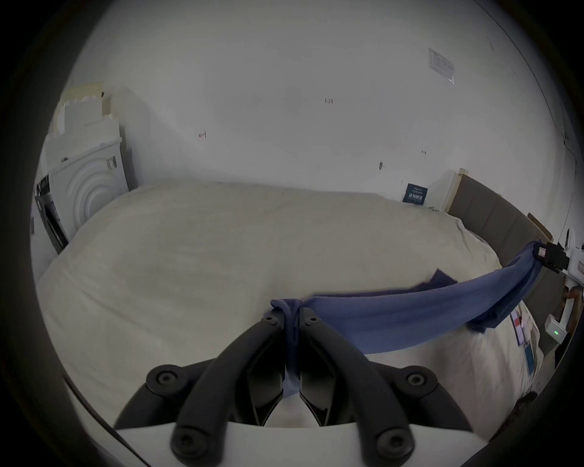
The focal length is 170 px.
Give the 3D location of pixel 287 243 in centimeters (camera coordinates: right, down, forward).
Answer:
(-1.2, 2.5, 45.4)

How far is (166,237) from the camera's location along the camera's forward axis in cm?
41.6

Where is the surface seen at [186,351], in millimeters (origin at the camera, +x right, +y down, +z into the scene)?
(-172, 190, 201)

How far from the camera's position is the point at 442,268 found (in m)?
0.413

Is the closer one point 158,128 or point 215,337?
point 215,337

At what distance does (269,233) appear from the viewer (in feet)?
1.601

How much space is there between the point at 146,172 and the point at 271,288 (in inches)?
47.53

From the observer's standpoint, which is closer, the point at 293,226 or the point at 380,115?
the point at 293,226

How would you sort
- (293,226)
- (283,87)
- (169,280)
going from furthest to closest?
(283,87)
(293,226)
(169,280)

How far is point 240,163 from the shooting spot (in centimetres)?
84.5

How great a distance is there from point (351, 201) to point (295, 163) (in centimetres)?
34.3

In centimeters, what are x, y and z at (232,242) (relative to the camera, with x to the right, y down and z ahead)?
(-15.9, 2.1, 43.6)

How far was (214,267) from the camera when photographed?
0.357m

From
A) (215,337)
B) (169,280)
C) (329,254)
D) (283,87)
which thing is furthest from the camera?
(283,87)

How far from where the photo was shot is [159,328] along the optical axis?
21.8 cm

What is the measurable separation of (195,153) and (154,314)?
88.0 cm

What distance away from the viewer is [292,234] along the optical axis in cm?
49.2

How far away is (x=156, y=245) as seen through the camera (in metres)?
0.384

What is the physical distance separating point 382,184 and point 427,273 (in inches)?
25.31

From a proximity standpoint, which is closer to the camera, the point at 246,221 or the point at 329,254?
the point at 329,254

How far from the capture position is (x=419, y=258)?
1.469ft

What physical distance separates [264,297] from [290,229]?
24.9 cm

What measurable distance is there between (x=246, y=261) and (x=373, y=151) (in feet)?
2.722
